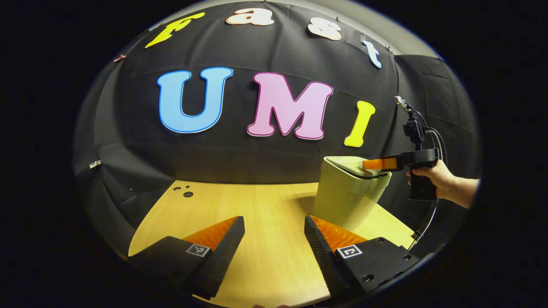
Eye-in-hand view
<question>How far off is the spot at pixel <215, 229> from the spot at pixel <337, 234>?
A) 0.012 m
B) 0.111 m
C) 0.053 m
D) 0.026 m</question>
<answer>B) 0.111 m</answer>
<question>How far off is the spot at pixel <367, 215> from the spot at pixel <265, 135>?
A) 0.142 m
B) 0.537 m
C) 0.276 m</question>
<answer>B) 0.537 m</answer>
<question>How far off is the spot at pixel <360, 93> from the spot at pixel <222, 132>?
A) 0.700 m
B) 1.457 m</question>
<answer>A) 0.700 m</answer>
<question>how far past the spot at pixel <367, 215> is the spot at pixel <265, 135>, depth-wise
A) 0.387 m
B) 0.780 m
C) 0.192 m</question>
<answer>C) 0.192 m</answer>
<question>Depth reading at the spot at pixel <222, 132>?
A) 0.522 m
B) 0.971 m</question>
<answer>A) 0.522 m</answer>
<question>How far does the spot at pixel <209, 247> lie from the point of view of this shot?
A) 0.116 m
B) 0.066 m</question>
<answer>B) 0.066 m</answer>
<question>Tell me how far into the scene the spot at pixel <337, 234> sits, measured from the camera.
A) 0.093 m
B) 0.147 m</question>
<answer>A) 0.093 m</answer>
